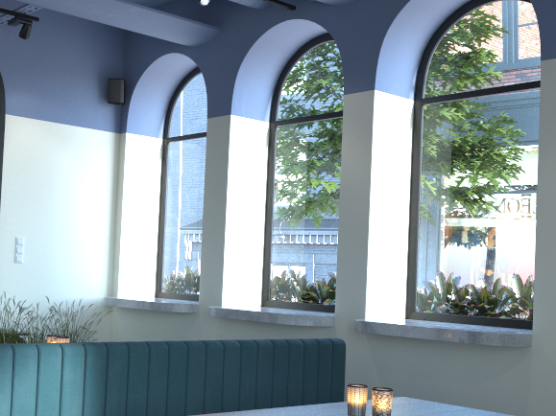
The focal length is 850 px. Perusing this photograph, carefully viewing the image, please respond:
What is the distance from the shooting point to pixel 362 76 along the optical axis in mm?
6459

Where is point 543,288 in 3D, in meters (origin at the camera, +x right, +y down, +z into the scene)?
(1.60, 0.49, 5.29)

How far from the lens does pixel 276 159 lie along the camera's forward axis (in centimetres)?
776

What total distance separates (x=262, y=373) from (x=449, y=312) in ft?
8.23

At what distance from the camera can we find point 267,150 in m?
7.80

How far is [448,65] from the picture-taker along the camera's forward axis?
6.53 m

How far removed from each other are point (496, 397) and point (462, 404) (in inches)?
10.2

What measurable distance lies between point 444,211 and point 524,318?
39.5 inches

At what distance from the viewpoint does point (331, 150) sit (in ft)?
23.9

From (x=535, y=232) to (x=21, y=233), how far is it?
4600mm

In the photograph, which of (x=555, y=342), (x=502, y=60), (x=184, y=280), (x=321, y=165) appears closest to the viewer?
(x=555, y=342)

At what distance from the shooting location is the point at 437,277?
6424 mm

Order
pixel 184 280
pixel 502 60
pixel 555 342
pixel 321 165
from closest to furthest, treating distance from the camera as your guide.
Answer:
pixel 555 342
pixel 502 60
pixel 321 165
pixel 184 280

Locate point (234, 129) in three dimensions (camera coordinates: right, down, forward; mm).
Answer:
(-383, -688, 7525)

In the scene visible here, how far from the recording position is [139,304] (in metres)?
7.71

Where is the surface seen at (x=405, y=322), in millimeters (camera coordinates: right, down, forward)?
(878, 794, 5953)

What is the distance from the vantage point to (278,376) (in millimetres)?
4261

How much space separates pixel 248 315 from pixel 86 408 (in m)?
3.24

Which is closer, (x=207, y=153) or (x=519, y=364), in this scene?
(x=519, y=364)

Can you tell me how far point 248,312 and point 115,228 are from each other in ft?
8.20

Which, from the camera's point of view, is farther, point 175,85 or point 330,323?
point 175,85

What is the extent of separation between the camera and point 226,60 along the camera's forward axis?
7.60 m

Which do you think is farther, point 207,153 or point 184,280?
point 184,280
